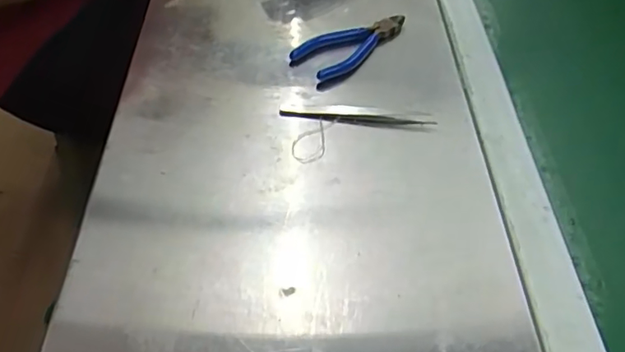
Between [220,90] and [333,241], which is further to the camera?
[220,90]

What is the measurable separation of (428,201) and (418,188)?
13mm

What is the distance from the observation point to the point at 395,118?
46.3cm

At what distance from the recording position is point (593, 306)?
369 millimetres

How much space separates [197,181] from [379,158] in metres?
0.142

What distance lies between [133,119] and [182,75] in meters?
0.062

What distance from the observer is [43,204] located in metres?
1.262

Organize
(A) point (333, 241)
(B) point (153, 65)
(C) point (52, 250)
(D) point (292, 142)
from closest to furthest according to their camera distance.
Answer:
(A) point (333, 241) → (D) point (292, 142) → (B) point (153, 65) → (C) point (52, 250)

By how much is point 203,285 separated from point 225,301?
1.9cm

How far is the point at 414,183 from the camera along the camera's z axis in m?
0.424

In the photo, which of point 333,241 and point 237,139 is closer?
point 333,241

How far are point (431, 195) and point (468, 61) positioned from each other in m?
0.170

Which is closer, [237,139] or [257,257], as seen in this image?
[257,257]

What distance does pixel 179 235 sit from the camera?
382 mm

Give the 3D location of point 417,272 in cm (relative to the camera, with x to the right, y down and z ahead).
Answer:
(7.0, 6.5, 37.3)

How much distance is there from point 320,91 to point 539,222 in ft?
0.687

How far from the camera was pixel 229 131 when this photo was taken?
1.467 ft

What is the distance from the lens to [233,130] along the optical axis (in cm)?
44.8

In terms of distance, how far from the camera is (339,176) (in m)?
0.421

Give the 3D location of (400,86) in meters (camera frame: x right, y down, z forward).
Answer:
(0.078, -0.079, 0.493)

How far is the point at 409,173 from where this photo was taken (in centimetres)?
43.0

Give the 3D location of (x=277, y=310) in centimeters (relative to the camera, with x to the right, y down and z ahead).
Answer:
(-2.2, 8.5, 34.9)

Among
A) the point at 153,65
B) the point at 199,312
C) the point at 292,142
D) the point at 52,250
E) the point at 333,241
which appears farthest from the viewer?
the point at 52,250
